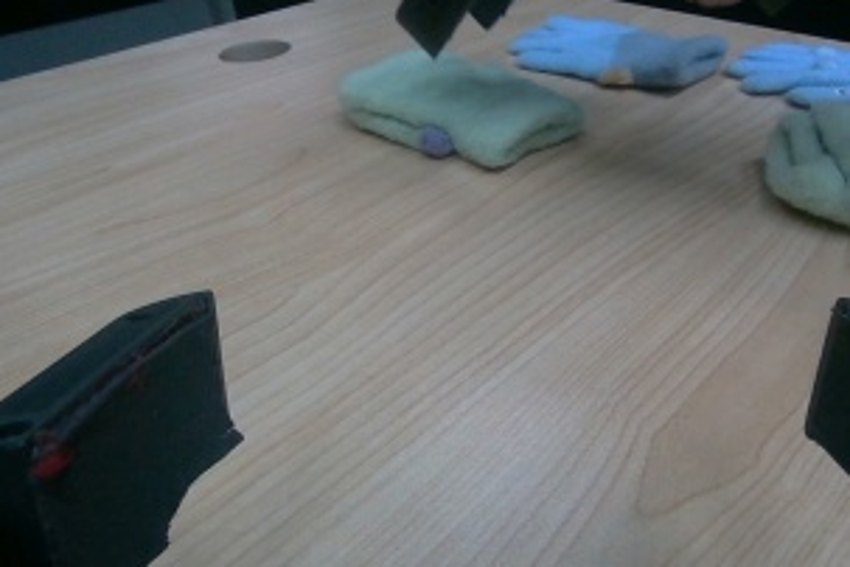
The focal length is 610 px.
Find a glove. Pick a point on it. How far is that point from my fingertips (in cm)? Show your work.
Where the fingertips would meet: at (512, 338), depth ≈ 11.4 cm
Glove: at (615, 54), depth ≈ 34.9 cm
Ahead = object depth - fingertip depth = 34.9 - 11.4 = 23.5 cm
Right of the fingertips ≈ 8.0 cm
Down from the fingertips ≈ -14.8 cm
Straight-line distance = sqrt(ahead^2 + right^2 + down^2) = sqrt(23.5^2 + 8.0^2 + (-14.8)^2) = 28.9 cm
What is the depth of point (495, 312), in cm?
19.7
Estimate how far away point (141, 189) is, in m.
0.27
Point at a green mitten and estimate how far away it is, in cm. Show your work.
Pixel: (444, 105)
Edge pixels: (344, 83), (574, 135)
Span in the image = sqrt((574 - 344)^2 + (135 - 83)^2) = 236 px
Physical span ≈ 11.5 cm
Distance from the camera = focal length * physical span / span in the image = 610 * 11.5 / 236 = 29.7 cm
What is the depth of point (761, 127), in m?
0.29
